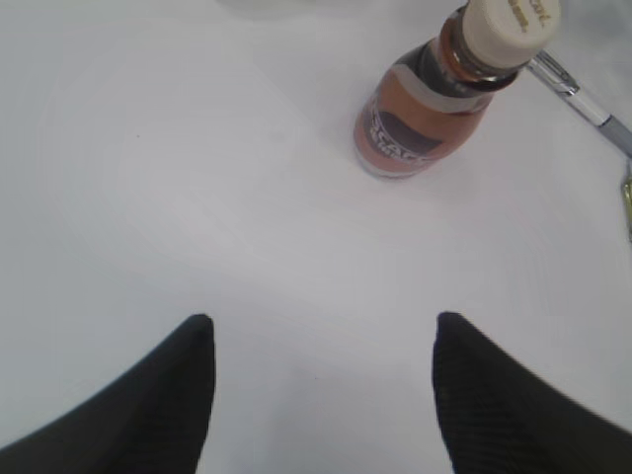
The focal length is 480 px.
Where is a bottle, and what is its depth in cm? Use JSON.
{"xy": [429, 103], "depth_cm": 22.2}
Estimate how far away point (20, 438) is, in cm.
27.2
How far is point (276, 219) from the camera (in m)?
0.309
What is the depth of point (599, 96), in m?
0.355
